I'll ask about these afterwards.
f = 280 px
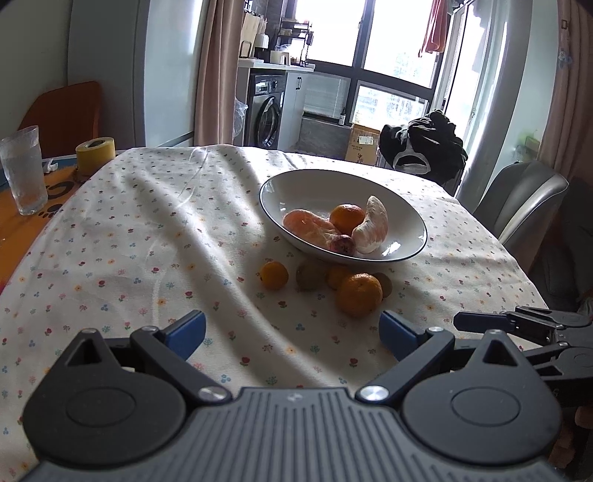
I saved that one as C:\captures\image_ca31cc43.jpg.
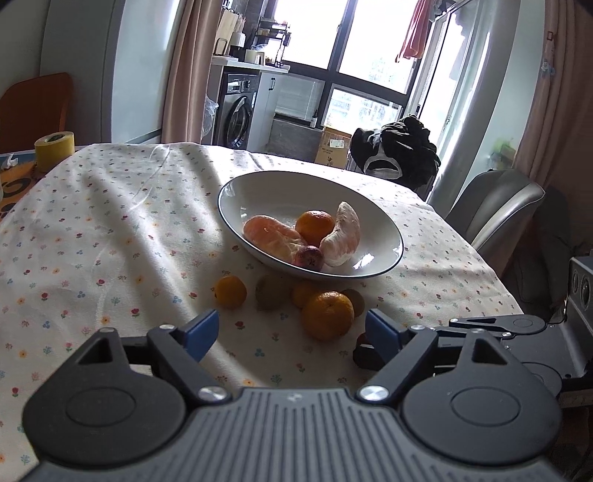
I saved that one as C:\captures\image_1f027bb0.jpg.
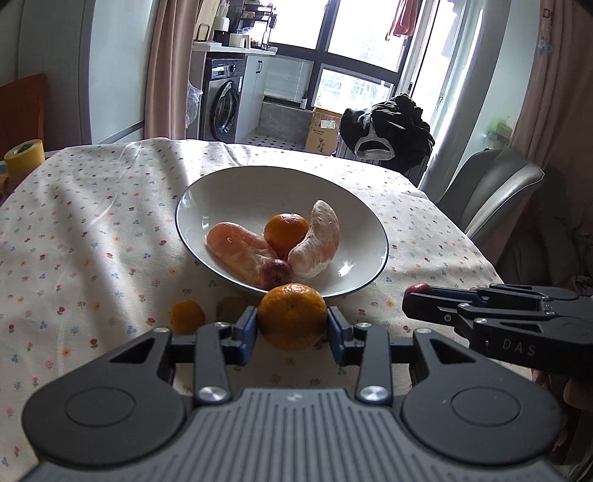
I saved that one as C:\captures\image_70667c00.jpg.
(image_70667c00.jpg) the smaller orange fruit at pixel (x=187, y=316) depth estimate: 17.8 cm.
